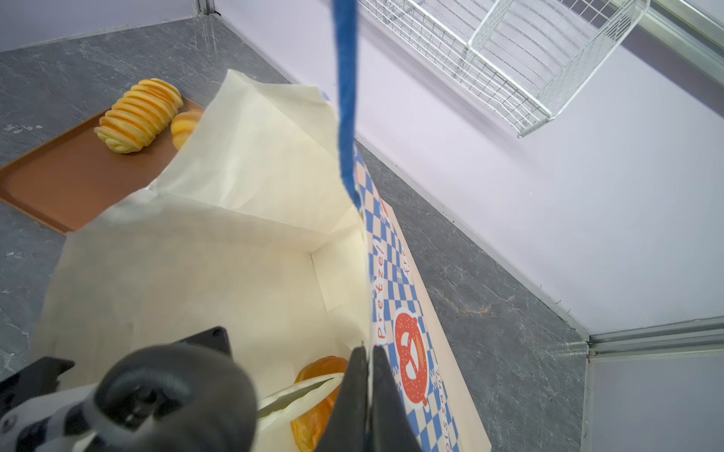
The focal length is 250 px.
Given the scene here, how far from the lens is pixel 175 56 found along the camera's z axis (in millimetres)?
523

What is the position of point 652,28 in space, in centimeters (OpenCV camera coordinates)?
(30.1, -18.6, 26.6)

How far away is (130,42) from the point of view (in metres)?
0.501

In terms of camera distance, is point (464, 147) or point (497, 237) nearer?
point (464, 147)

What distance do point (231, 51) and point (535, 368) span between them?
0.873 metres

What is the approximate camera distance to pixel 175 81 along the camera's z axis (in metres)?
0.493

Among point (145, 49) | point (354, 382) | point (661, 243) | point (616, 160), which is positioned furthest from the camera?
point (145, 49)

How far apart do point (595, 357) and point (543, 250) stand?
0.252 meters

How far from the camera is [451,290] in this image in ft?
1.546

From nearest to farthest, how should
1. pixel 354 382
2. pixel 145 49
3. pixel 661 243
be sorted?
pixel 354 382, pixel 661 243, pixel 145 49

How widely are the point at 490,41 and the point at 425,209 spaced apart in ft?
0.948

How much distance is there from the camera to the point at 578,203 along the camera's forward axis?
0.433m

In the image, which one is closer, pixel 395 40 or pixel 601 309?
pixel 395 40

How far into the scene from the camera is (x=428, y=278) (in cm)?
46.7

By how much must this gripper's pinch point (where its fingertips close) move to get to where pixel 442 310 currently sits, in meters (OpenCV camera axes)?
(0.136, 0.103, 0.352)

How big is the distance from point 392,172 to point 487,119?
204 millimetres

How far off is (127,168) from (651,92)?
0.724 meters

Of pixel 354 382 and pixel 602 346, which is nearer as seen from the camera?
pixel 354 382

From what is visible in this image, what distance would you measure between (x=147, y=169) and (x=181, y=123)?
0.084 meters

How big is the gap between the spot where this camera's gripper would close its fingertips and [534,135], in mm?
457

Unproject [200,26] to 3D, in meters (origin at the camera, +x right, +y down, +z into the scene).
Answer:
(-0.386, -0.416, 0.589)

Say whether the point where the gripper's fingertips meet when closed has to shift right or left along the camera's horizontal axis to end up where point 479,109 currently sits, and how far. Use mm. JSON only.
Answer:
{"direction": "right", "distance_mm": 196}

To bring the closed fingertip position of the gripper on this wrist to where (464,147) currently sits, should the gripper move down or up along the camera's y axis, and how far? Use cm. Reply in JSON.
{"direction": "up", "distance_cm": 17.7}

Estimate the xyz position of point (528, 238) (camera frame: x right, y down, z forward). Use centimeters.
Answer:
(33.2, 4.2, 51.8)

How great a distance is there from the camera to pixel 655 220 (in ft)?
1.270

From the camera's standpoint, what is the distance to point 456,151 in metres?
0.502

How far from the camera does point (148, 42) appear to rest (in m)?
0.516
